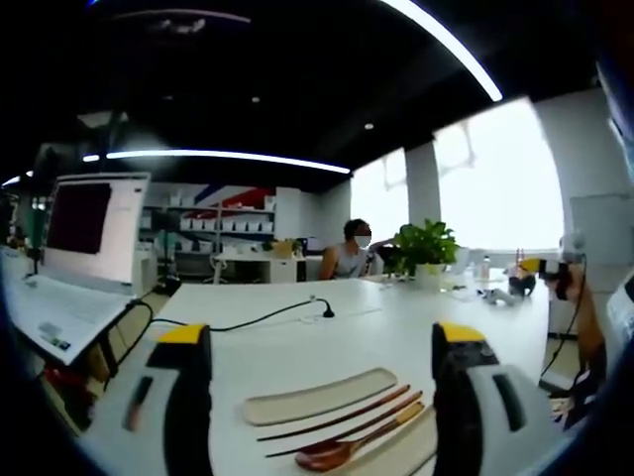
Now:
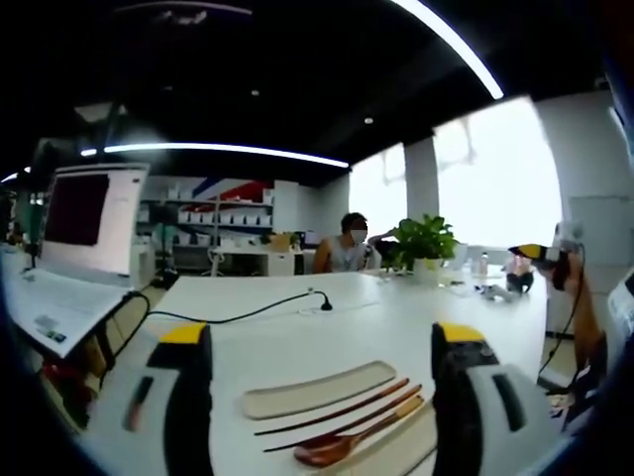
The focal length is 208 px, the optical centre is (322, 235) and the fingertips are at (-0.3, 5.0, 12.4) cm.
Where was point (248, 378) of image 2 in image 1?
[249, 385]
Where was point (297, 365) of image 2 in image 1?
[299, 372]
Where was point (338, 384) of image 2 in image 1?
[339, 391]
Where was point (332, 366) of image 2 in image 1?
[333, 373]
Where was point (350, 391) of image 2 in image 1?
[351, 398]
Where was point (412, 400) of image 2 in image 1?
[413, 406]
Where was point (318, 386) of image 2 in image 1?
[319, 393]
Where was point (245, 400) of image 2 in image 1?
[246, 407]
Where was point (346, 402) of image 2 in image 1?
[347, 409]
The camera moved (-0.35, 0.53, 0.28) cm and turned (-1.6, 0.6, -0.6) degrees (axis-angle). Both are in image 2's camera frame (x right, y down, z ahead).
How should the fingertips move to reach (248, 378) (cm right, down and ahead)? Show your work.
Match in image 1: (249, 385)
Lens distortion: too large to triangulate
Depth by eye ~ 25.3 cm
Right of the camera ~ -11.7 cm
Down from the camera ~ 22.4 cm
Offset = (right, down, depth) - fingertips = (-11.7, 22.4, 25.3) - (-0.3, 5.0, 12.4) = (-11.4, 17.4, 12.9) cm
Between the fingers? no
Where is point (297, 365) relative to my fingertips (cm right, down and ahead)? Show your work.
Match in image 1: (299, 372)
Lens distortion: too large to triangulate
Depth by eye ~ 30.9 cm
Right of the camera ~ -4.4 cm
Down from the camera ~ 22.6 cm
Offset = (right, down, depth) - fingertips = (-4.4, 22.6, 30.9) - (-0.3, 5.0, 12.4) = (-4.1, 17.6, 18.5) cm
Between the fingers? no
